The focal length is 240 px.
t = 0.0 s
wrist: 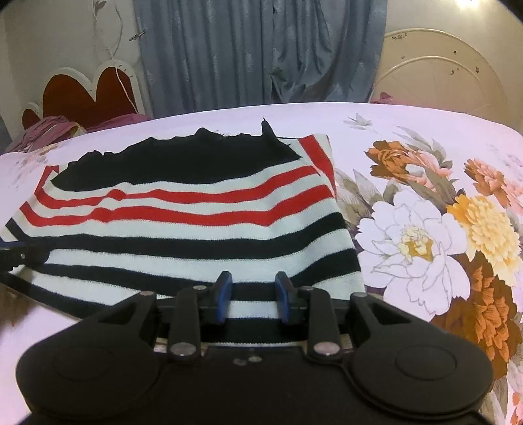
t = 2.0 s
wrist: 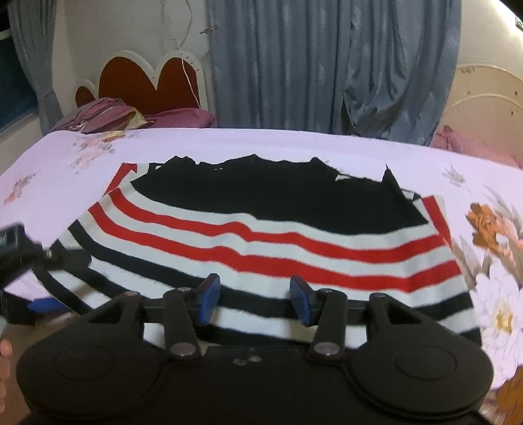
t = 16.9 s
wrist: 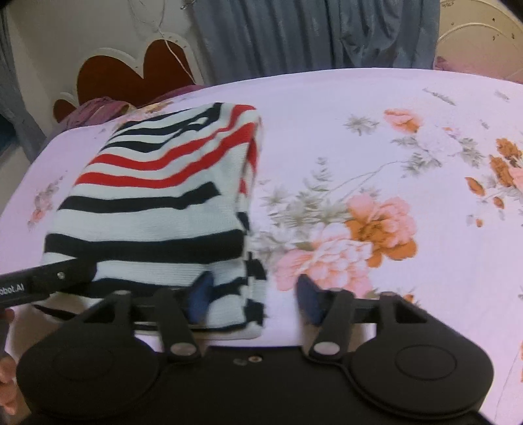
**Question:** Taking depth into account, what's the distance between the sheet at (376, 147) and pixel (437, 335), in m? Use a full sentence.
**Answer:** The distance from the sheet at (376, 147) to pixel (437, 335) is 0.199m.

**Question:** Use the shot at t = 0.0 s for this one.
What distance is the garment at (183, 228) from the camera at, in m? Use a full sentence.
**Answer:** Seen from the camera, the garment at (183, 228) lies at a depth of 0.195m.

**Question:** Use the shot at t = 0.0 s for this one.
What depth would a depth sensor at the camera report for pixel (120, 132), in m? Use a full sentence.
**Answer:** Pixel (120, 132) lies at roughly 0.434m from the camera.

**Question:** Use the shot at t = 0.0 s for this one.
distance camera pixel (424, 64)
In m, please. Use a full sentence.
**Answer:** Pixel (424, 64) sits 1.002m from the camera.

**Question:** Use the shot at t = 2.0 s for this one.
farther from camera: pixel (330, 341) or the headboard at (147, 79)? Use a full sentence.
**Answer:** For pixel (330, 341) versus the headboard at (147, 79), the deeper object is the headboard at (147, 79).

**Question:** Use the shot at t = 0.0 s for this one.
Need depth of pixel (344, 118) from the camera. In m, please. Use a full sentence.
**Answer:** From where the picture was taken, pixel (344, 118) is about 0.370m away.

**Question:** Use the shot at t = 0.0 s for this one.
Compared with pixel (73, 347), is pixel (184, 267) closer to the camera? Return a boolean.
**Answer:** false

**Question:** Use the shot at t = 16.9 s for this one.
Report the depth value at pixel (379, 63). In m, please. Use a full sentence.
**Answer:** In camera coordinates, pixel (379, 63) has a depth of 0.981m.

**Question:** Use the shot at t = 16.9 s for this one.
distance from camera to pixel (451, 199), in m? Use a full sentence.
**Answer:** The photo places pixel (451, 199) at a depth of 0.150m.

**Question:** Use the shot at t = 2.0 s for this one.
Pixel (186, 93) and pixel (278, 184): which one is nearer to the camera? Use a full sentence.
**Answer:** Of pixel (186, 93) and pixel (278, 184), the one in front from the camera's view is pixel (278, 184).

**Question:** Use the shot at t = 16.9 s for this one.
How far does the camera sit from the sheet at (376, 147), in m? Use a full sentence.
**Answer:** Seen from the camera, the sheet at (376, 147) lies at a depth of 0.207m.

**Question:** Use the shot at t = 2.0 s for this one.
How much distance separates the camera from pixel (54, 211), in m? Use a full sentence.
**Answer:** In camera coordinates, pixel (54, 211) has a depth of 0.306m.

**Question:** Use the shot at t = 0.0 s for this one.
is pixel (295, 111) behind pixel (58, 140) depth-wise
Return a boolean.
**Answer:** false

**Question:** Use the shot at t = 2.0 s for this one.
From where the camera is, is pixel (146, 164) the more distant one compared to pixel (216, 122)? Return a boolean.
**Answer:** false

